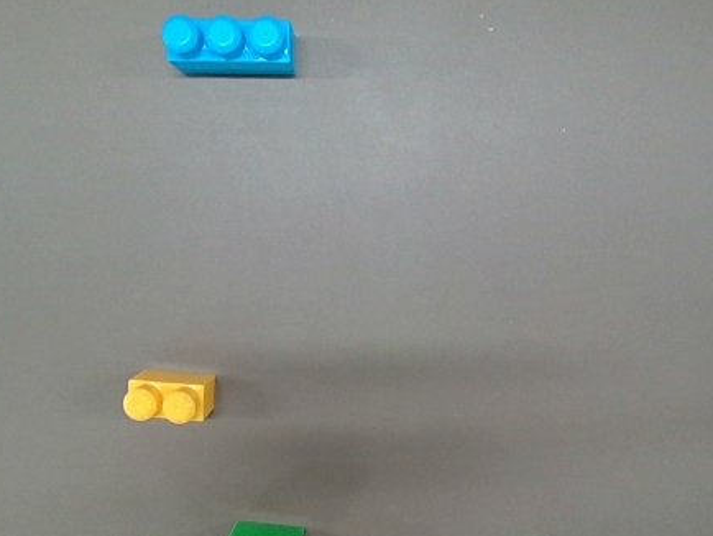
**Depth to point (401,5), please. Give it in inches. Just the number.**
20.9

**Quick one: depth of point (634,306)? Give it in inches. Just the number.**
21.4

**Can you tell how far point (388,83) is from the camera? Give it in inches. Just the number.**
21.1

**In this photo, does point (204,469) lie less than 9.7 inches from the point the shot was taken from?**
No

